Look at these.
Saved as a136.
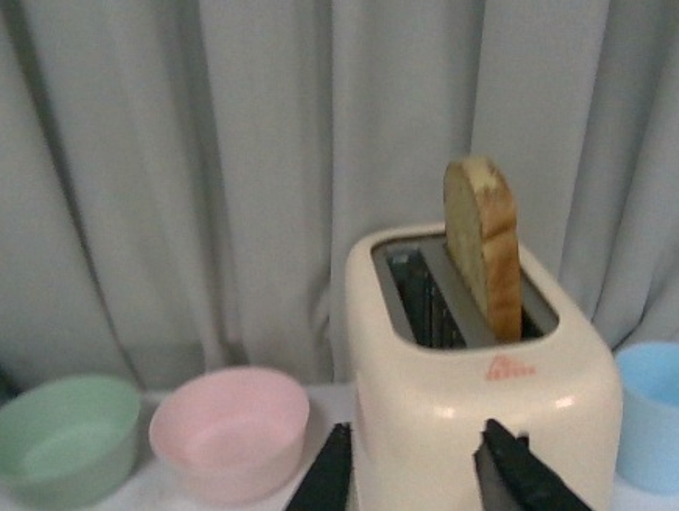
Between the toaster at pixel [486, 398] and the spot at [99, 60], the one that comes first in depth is the toaster at pixel [486, 398].
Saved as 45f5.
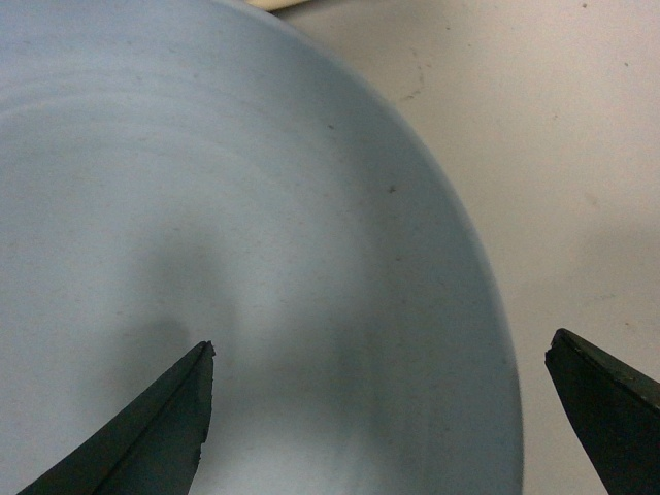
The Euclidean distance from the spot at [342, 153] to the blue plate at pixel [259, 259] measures 3.6 centimeters.
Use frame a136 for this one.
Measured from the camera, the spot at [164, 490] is 44.2 centimeters away.
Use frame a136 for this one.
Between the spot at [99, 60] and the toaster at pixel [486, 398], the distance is 31.4 centimeters.
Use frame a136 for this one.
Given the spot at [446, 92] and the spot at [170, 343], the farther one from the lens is the spot at [170, 343].
